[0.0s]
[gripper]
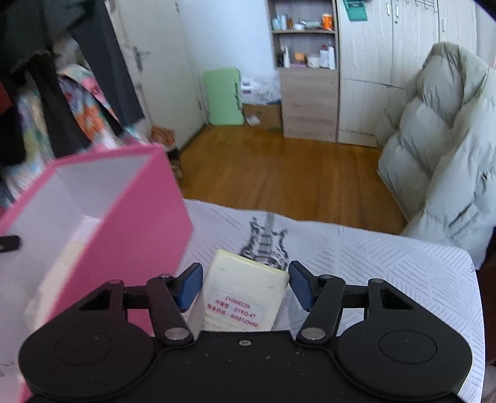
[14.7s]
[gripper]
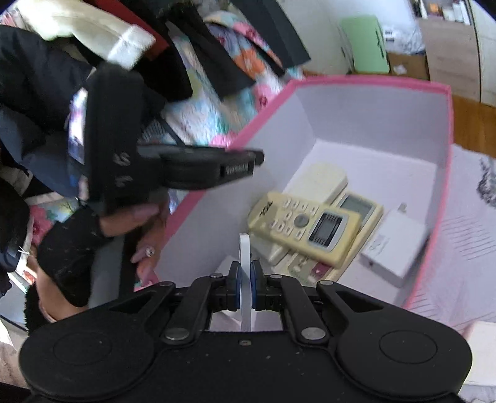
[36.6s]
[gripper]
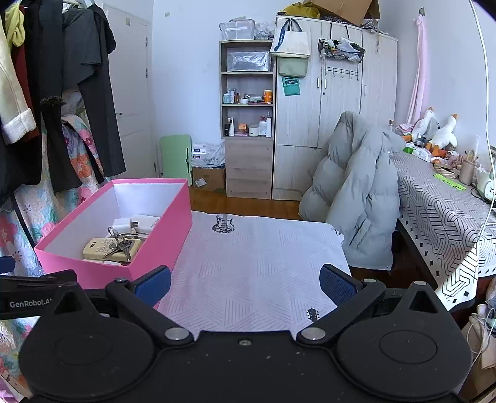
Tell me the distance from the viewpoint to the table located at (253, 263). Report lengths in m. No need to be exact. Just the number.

0.4

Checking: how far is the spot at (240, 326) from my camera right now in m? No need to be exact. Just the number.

0.3

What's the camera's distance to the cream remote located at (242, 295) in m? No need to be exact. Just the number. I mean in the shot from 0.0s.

0.1

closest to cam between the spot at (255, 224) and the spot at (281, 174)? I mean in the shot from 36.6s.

spot at (255, 224)

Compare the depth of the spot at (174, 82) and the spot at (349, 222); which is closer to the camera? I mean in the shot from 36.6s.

spot at (349, 222)

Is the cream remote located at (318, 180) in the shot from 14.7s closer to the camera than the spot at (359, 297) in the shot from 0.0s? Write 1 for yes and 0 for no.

0

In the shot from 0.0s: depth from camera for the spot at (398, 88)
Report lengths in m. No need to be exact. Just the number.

1.2

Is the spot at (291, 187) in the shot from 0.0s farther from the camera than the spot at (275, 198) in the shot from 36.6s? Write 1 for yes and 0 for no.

0

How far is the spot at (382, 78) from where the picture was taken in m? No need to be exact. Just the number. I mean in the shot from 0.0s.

1.2

